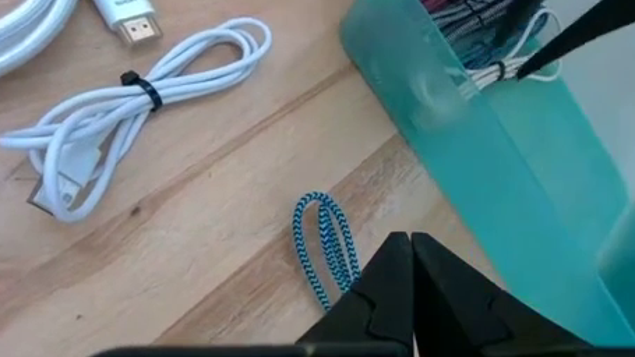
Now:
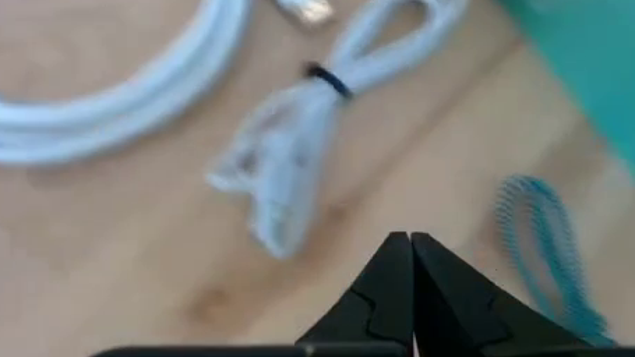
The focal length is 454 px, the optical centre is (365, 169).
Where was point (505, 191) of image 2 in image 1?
[302, 208]
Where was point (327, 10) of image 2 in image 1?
[153, 32]
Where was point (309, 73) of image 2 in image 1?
[125, 81]
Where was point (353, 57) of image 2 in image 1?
[170, 76]
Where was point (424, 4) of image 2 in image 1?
[239, 47]
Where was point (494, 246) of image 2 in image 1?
[289, 255]
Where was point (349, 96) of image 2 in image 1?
[159, 106]
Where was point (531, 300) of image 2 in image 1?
[320, 307]
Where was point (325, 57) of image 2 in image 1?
[143, 72]
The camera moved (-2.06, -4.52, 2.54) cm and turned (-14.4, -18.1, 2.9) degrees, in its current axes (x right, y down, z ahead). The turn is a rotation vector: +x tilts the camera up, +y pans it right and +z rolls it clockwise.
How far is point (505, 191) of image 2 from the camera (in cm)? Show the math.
Same point in image 1: (302, 208)
Lens distortion: small
With the camera's turn undone = (302, 208) rotated by (14.4, 18.1, -2.9) degrees = (447, 92)
Shift in y = 92 - 191 = -99 px
Pixels from centre = 92 - 169 = -77 px
Depth = (focal length * move down - pixels from centre * move ahead) / shift = (454 * (-4.52) - (-77) * 2.54) / (-99) = (-2052.08 - (-195.58)) / (-99) = -1856.5 / (-99) = 18.8 cm
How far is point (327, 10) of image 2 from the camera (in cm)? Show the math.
Same point in image 1: (153, 32)
Lens distortion: small
With the camera's turn undone = (153, 32) rotated by (14.4, 18.1, -2.9) degrees = (288, -77)
Shift in y = -77 - 10 = -87 px
Pixels from centre = -77 - 169 = -246 px
Depth = (focal length * move down - pixels from centre * move ahead) / shift = (454 * (-4.52) - (-246) * 2.54) / (-87) = (-2052.08 - (-624.84)) / (-87) = -1427.24 / (-87) = 16.4 cm
